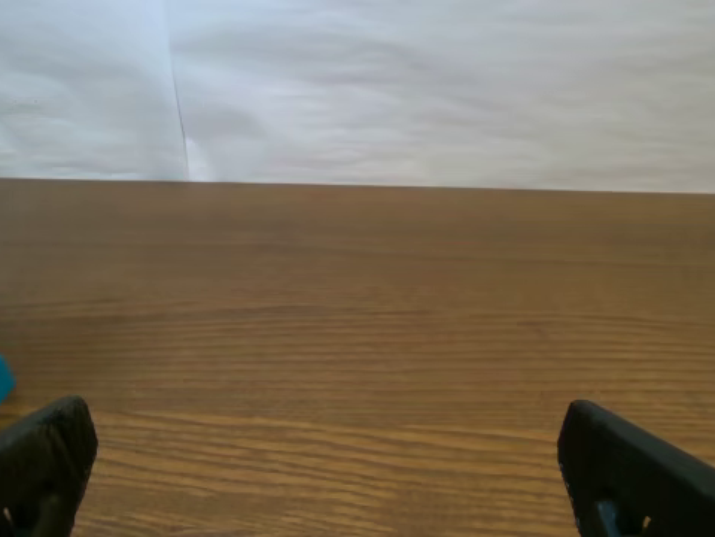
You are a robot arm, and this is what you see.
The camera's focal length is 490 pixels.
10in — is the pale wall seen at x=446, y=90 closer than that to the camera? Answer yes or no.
no
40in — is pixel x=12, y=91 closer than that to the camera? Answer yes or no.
yes
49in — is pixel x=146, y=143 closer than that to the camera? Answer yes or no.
yes
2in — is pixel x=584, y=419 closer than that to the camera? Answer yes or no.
no
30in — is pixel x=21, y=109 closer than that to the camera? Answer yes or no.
yes
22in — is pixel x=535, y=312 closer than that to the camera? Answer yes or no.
yes
